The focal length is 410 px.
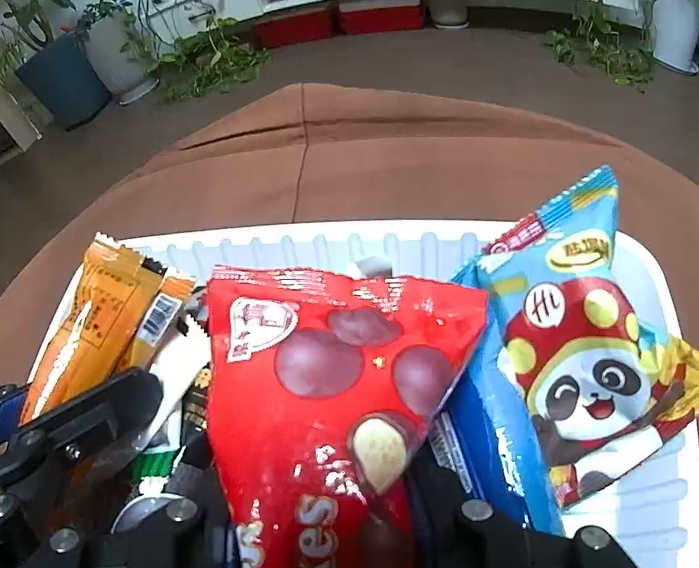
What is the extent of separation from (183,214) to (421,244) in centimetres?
16.3

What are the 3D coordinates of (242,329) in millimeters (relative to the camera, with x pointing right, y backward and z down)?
(-28, -102, 12)

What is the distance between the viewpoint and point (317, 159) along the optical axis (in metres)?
0.236

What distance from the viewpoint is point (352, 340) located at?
0.333 ft

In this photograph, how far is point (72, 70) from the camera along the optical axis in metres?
1.378

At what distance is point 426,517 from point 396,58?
1480 millimetres

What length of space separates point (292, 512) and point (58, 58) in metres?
2.101

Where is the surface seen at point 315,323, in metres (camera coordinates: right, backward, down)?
(-0.009, -0.104, 0.010)

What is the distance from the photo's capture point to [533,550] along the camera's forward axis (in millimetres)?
66

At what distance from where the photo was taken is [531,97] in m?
1.030

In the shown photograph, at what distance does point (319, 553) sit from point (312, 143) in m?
0.225

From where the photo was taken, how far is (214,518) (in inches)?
2.94

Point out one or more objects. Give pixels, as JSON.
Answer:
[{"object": "panda packet", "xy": [585, 377]}]

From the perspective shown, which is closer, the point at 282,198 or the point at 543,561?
the point at 543,561

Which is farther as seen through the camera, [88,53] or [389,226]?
[88,53]

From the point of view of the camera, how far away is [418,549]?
0.241ft

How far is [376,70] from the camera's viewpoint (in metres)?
1.243

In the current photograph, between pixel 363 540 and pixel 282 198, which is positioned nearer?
pixel 363 540
